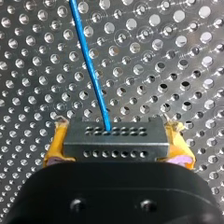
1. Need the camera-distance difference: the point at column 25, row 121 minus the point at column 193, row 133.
Estimated 4.9 centimeters.
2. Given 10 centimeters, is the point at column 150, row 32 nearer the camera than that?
No.
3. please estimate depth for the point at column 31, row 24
Somewhere near 27.2 centimeters.
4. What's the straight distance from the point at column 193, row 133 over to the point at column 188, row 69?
They're about 6.4 centimeters apart.
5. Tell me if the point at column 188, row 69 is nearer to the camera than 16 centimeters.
No.
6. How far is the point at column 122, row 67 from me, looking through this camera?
The depth is 26.6 centimeters.
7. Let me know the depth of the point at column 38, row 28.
Somewhere near 27.4 centimeters.
